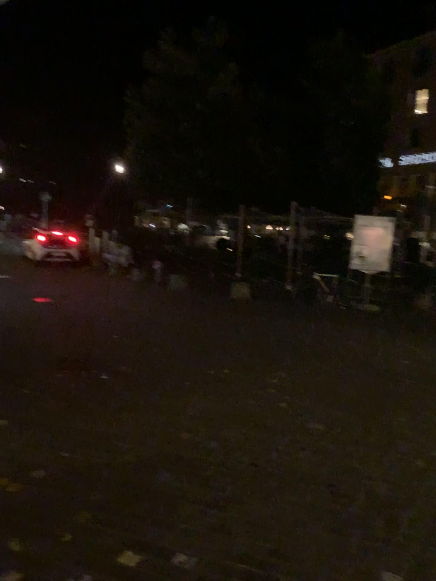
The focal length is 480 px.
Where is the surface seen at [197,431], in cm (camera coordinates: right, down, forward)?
(-16, 122, 400)

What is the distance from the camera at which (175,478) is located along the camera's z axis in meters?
3.17

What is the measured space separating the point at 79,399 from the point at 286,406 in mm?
1982

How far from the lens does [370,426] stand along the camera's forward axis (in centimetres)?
423

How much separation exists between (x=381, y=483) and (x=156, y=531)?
156 cm

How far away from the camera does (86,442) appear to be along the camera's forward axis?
3672mm

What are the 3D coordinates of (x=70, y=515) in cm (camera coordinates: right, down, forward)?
(-82, 129, 270)

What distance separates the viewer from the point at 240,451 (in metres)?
3.64

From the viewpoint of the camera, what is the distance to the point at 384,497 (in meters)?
3.07

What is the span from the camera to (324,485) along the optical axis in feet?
10.4

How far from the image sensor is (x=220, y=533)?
2.62 meters

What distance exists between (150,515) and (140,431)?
4.04 ft

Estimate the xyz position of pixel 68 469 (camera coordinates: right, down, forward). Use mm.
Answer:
(-994, 1239, 3230)

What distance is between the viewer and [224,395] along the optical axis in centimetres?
498

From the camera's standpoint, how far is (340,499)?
3.01 meters
